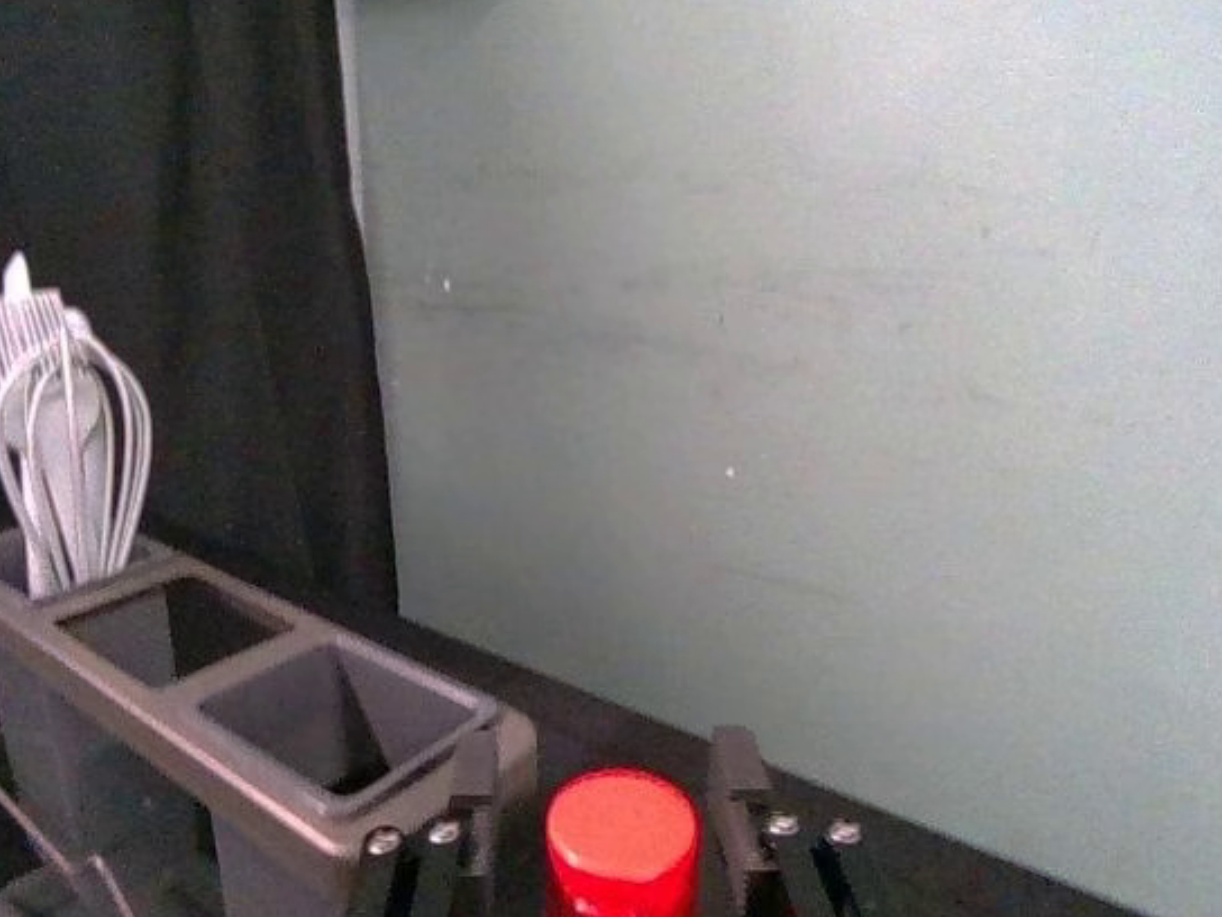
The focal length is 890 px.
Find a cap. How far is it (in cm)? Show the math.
Position in the image: (621, 855)
Opposite edges: (546, 863), (699, 863)
Apparent size = 699 - 546 = 153 px
Physical size ~ 2.8 cm
Depth = focal length * physical size / apparent size = 890 * 2.8 / 153 = 16.3 cm
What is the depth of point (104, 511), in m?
0.305
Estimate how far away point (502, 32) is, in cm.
77.8
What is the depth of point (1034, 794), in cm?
66.6
